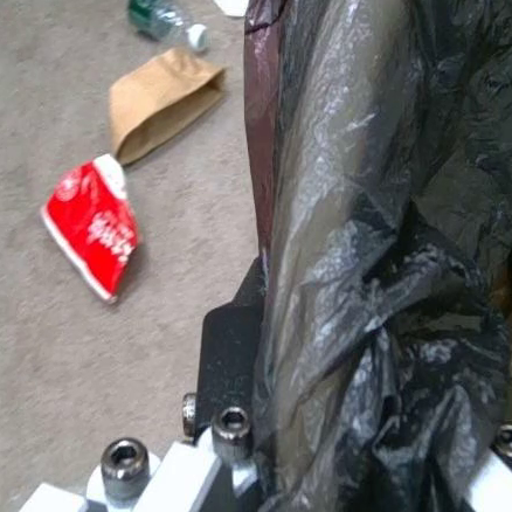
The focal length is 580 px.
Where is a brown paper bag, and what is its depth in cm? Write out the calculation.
Pixel: (159, 101)
Endpoints: (109, 131), (215, 64)
Size in the image = √((215 - 109)² + (131 - 64)²) = 125 px
Physical size ≈ 17.5 cm
Depth = focal length × physical size / size in the image = 580 × 17.5 / 125 = 81.2 cm
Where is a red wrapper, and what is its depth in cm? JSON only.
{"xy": [92, 222], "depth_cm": 66.9}
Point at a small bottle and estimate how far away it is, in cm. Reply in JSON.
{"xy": [159, 13], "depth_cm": 93.9}
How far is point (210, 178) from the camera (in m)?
0.747
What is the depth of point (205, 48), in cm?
92.3
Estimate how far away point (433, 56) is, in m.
0.112
